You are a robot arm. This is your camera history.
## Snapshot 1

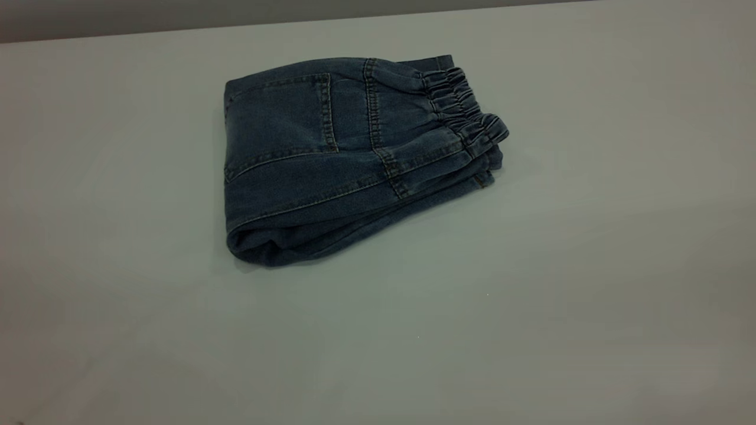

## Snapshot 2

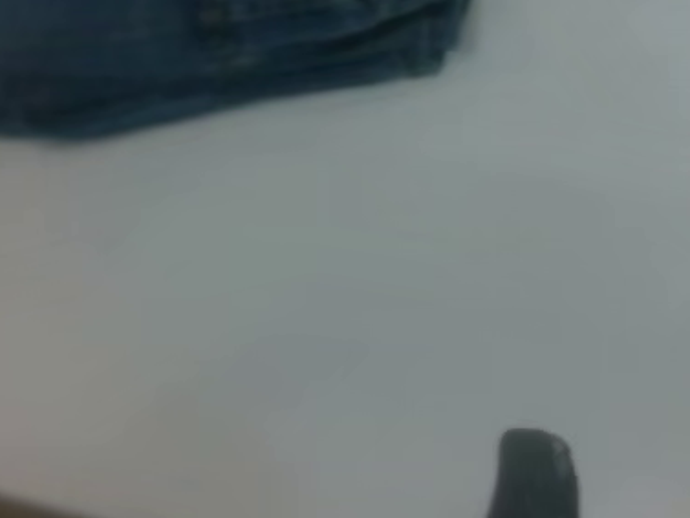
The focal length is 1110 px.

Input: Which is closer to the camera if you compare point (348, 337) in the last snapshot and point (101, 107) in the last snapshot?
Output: point (348, 337) in the last snapshot
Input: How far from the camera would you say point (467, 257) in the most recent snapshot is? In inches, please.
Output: about 19 in
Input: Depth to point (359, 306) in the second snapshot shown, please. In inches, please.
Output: about 19 in
